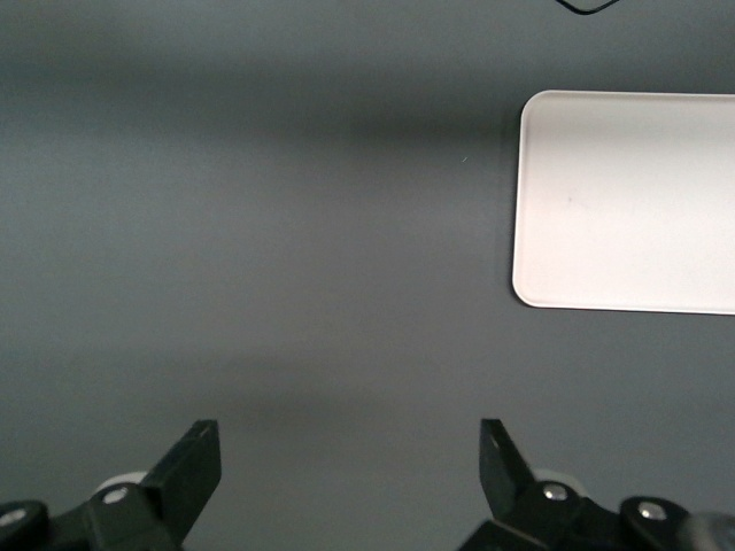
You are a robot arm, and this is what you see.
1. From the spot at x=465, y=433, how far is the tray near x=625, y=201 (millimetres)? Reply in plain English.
They're about 358 mm apart.
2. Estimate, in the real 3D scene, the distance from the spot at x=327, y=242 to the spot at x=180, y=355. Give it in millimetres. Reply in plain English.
About 245 mm.
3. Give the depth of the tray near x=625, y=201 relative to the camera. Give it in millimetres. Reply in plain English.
That's 550 mm.
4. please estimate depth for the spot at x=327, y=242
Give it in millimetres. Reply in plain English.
The depth is 564 mm.
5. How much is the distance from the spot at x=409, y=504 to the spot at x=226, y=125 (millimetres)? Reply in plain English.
I get 548 mm.
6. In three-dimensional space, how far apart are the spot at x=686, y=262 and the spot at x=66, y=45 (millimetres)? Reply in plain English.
Just about 832 mm.
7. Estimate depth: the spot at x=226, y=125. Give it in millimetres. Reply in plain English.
The camera is 558 mm from the spot at x=226, y=125.
